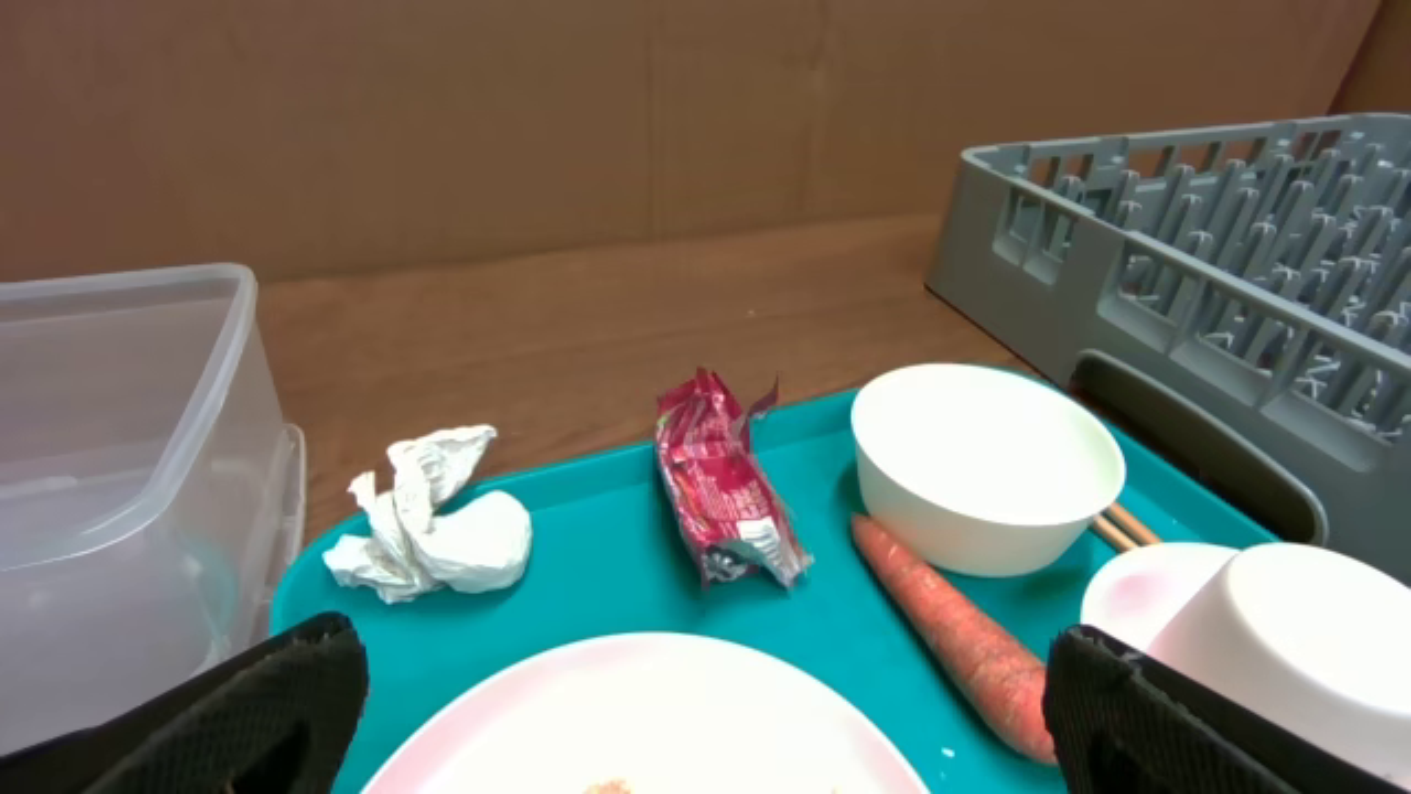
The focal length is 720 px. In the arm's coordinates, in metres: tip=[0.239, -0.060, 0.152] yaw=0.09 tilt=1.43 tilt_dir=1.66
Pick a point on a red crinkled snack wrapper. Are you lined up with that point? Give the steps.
Red crinkled snack wrapper: pixel (722, 479)
Where the gripper would land if lowered straight down: below the image
Gap right in the image ≈ 0.013 m
Gap up in the image ≈ 0.207 m
Image right, in the arm's axes = (cos(yaw), sin(yaw)) = (cos(0.09), sin(0.09)) = (0.996, 0.090)
Image up, in the arm's axes = (-sin(yaw), cos(yaw)) = (-0.090, 0.996)
Move = gap right × image right + gap up × image up = 0.013 × (0.996, 0.090) + 0.207 × (-0.090, 0.996) = (-0.006, 0.207) m
Target = tip + move = (0.239, -0.060) + (-0.006, 0.207) = (0.233, 0.147) m
Length of the move = √((-0.006)² + 0.207²) = 0.207 m
Lined up (within 0.02 m)? 0.207 ≥ 0.02, so no
